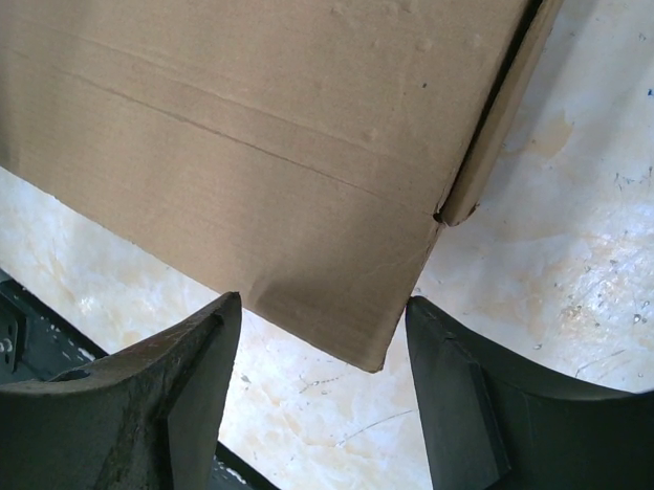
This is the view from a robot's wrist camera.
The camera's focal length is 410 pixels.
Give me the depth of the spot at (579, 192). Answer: 17.8 cm
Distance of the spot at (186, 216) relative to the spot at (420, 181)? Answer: 9.4 cm
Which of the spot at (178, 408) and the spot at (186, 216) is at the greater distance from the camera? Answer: The spot at (186, 216)
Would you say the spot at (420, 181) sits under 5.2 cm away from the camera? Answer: No
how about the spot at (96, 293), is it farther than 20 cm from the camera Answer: Yes
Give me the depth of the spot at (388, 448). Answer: 24.3 cm
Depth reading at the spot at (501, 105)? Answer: 12.4 cm
